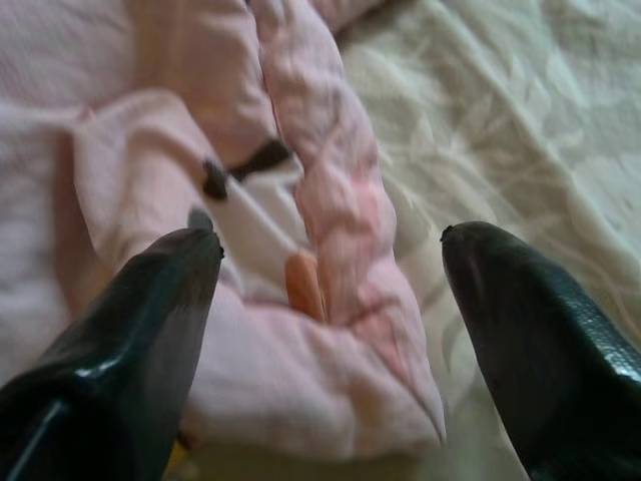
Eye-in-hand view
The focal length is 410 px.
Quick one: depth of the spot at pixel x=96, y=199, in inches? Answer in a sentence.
In camera coordinates, the spot at pixel x=96, y=199 has a depth of 5.1 inches.
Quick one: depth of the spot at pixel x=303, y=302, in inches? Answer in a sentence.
In camera coordinates, the spot at pixel x=303, y=302 has a depth of 5.3 inches.
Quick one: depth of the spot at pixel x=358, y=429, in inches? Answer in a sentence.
In camera coordinates, the spot at pixel x=358, y=429 has a depth of 4.8 inches.
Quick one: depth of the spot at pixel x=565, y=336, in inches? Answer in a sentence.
In camera coordinates, the spot at pixel x=565, y=336 has a depth of 2.4 inches.
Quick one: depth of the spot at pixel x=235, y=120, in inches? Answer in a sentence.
In camera coordinates, the spot at pixel x=235, y=120 has a depth of 5.7 inches.
